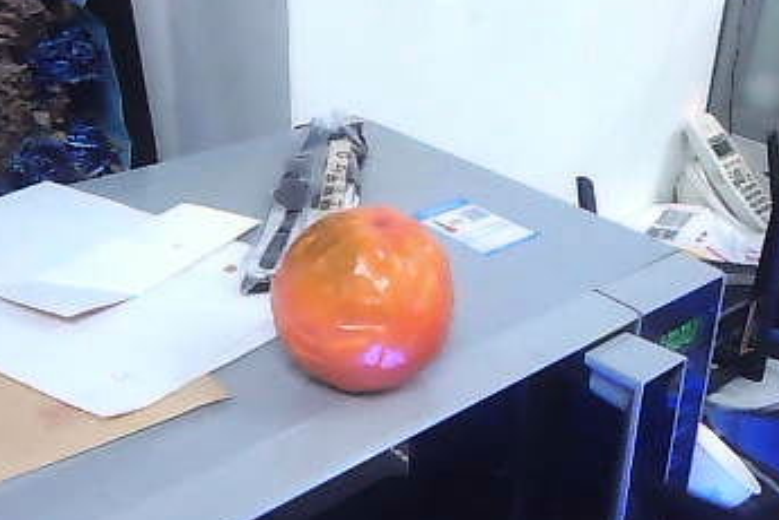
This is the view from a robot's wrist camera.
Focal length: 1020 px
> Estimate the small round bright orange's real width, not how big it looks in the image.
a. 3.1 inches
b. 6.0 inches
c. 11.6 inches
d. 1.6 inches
a
